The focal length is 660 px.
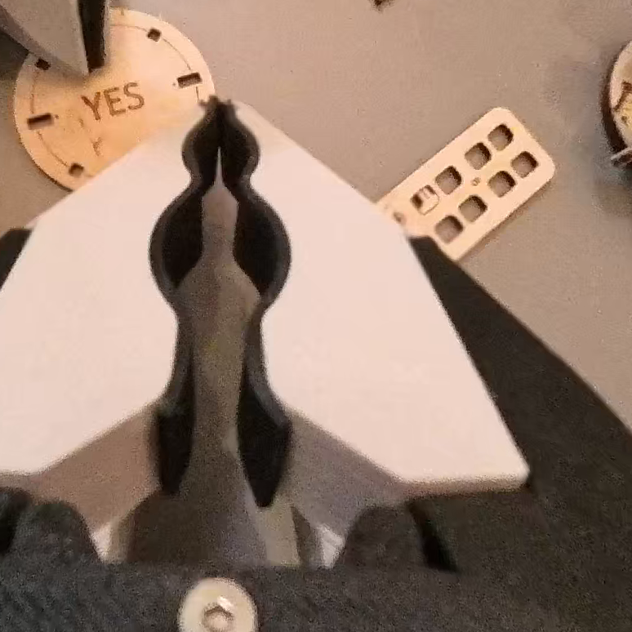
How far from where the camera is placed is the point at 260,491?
136mm

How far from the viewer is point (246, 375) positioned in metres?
0.079

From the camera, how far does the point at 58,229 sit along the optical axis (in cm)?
9.0

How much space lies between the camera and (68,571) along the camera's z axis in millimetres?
57

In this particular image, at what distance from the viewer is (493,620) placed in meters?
0.059

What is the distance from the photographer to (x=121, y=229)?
0.092 m

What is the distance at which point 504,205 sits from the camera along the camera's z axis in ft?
0.611
